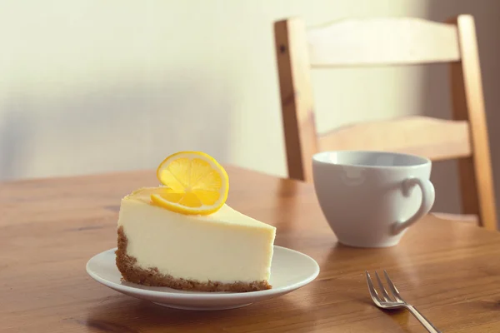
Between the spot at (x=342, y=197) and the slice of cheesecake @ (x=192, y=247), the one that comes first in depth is the slice of cheesecake @ (x=192, y=247).
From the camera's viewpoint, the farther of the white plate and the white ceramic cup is the white ceramic cup.
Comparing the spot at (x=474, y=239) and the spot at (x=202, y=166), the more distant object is the spot at (x=474, y=239).
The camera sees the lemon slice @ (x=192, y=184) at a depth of 82 centimetres.
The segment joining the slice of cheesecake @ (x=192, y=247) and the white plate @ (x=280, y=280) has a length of 7 centimetres.
